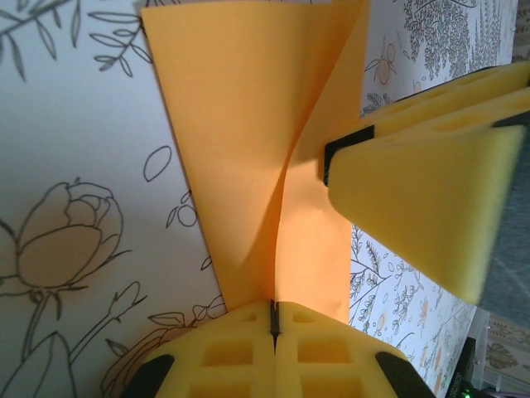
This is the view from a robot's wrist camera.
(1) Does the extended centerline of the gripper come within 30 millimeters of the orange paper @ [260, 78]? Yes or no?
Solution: no
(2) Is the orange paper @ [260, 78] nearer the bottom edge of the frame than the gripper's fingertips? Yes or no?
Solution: No.
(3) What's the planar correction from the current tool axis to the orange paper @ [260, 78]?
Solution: You'd move 4 millimeters to the left and 64 millimeters up.
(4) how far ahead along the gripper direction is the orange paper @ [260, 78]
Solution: About 17 millimeters, forward only.
